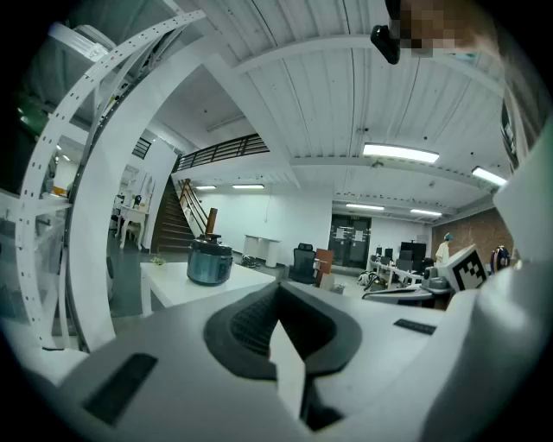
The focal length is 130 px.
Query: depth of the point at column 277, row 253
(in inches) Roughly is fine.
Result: 136 inches
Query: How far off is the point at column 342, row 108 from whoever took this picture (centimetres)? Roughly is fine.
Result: 133 centimetres
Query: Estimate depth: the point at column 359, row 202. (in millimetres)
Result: 3866 millimetres
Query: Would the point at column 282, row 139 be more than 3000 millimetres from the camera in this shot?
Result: No
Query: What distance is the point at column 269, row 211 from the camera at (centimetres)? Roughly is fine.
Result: 420 centimetres
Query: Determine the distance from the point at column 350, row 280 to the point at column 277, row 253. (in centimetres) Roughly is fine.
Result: 293 centimetres
